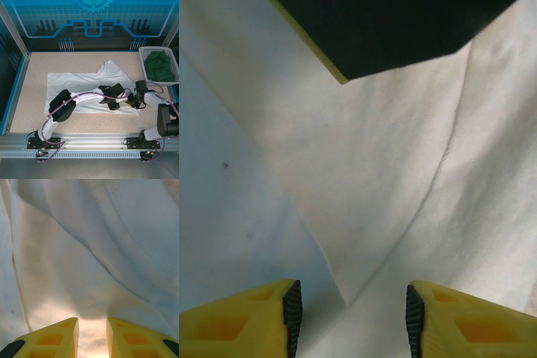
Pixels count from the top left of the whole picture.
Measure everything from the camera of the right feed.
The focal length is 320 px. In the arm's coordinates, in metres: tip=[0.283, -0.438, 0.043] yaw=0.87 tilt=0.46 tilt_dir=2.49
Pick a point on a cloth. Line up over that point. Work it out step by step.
Cloth: pixel (353, 319)
Spot straight below the gripper: (354, 269)
Gap right in the image ≈ 0.000 m
Gap up in the image ≈ -0.018 m
Image right, in the arm's axes = (cos(yaw), sin(yaw)) = (cos(0.87), sin(0.87)) = (0.645, 0.764)
Image up, in the arm's axes = (-sin(yaw), cos(yaw)) = (-0.764, 0.645)
Move = gap right × image right + gap up × image up = 0.000 × (0.645, 0.764) + (-0.018) × (-0.764, 0.645) = (0.014, -0.012) m
Goal = tip + move = (0.283, -0.438) + (0.014, -0.012) = (0.297, -0.450) m
Distance to move = √(0.014² + (-0.012)²) = 0.018 m
Lined up before the move (within 0.02 m)? 0.018 < 0.02, so yes
